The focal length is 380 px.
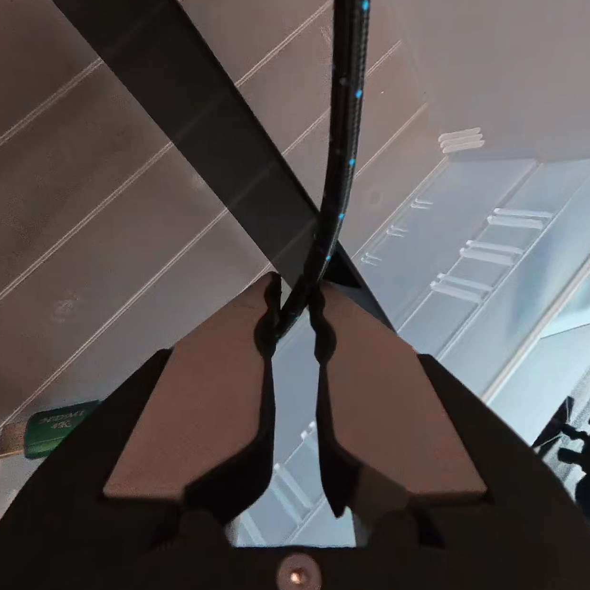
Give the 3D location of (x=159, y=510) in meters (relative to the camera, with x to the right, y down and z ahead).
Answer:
(-0.022, 0.035, 0.060)

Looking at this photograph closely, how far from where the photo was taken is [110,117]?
149 millimetres

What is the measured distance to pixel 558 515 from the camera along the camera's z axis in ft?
0.194

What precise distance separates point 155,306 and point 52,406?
0.059 metres

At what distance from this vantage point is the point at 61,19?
13.6cm

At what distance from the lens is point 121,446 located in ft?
0.229

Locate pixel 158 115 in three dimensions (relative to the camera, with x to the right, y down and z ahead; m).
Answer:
(-0.045, -0.058, 0.129)

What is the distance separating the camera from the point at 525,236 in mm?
179

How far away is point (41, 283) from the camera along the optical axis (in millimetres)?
149

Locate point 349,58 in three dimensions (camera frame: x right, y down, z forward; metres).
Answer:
(0.011, -0.047, 0.079)

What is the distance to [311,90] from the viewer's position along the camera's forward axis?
188mm

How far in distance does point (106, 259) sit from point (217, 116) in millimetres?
81

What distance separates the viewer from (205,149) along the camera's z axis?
129mm

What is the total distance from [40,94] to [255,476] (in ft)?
0.485

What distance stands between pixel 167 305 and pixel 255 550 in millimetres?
138

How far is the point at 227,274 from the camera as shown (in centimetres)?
18.6

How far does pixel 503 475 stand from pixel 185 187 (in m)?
0.153
